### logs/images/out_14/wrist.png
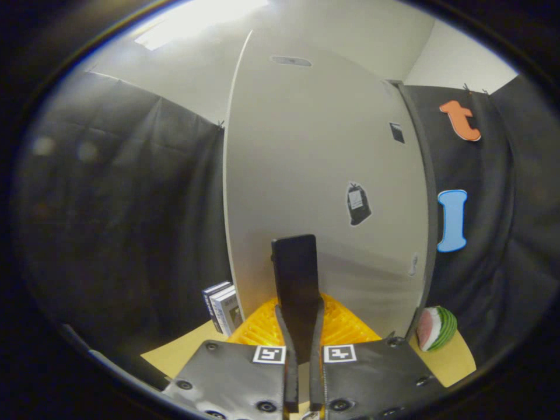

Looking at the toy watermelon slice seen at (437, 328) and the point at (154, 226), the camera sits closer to the toy watermelon slice seen at (437, 328).
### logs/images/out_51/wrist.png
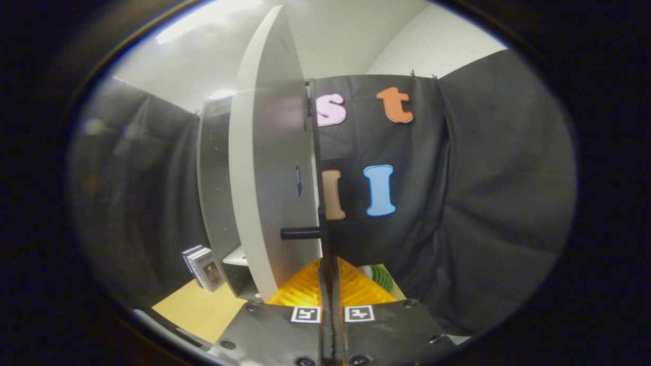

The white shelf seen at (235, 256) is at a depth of 50 cm.
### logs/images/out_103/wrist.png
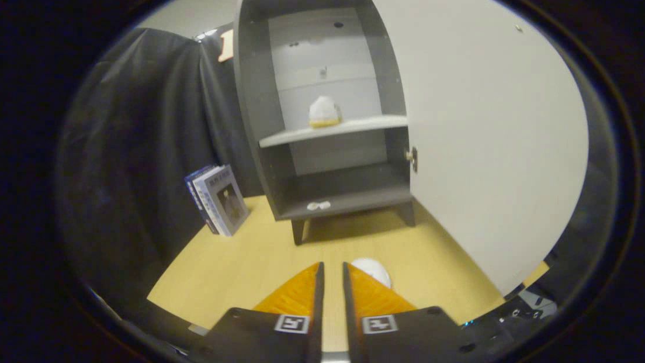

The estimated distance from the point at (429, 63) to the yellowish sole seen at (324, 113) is 24 cm.
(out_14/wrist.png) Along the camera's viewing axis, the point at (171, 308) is 69 cm out.
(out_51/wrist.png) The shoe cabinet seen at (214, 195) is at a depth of 50 cm.
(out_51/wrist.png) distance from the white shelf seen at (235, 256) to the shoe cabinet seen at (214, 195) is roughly 26 cm
